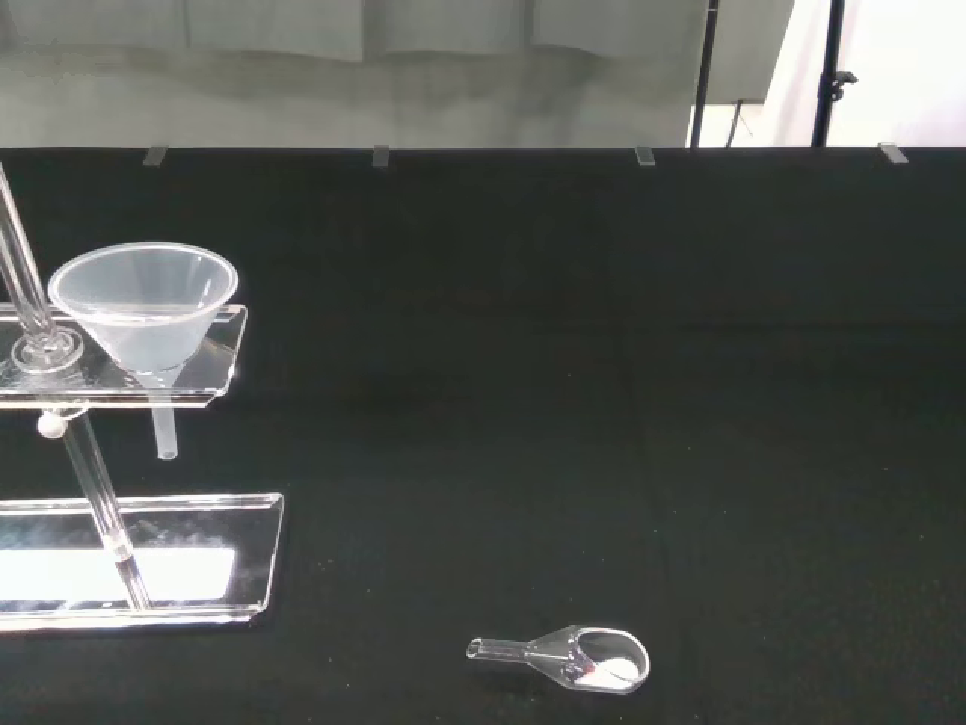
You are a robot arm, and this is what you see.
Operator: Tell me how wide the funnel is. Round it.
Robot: About 7 centimetres.
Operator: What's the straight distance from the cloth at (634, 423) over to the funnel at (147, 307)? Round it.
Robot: About 38 centimetres.
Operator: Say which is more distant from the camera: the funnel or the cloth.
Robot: The cloth.
